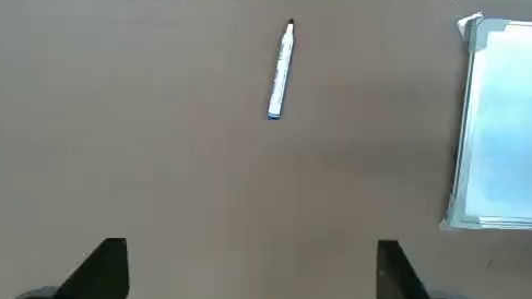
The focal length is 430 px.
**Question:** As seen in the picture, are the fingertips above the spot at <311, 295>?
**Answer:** Yes.

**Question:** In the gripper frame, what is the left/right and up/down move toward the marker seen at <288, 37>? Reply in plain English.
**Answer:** You'd move 1.7 cm right and 9.2 cm up.

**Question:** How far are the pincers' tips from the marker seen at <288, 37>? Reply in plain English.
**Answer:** Distance is 43.6 cm.

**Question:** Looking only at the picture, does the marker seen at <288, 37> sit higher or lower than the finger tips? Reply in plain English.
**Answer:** In the picture, the marker seen at <288, 37> appears higher than the finger tips.

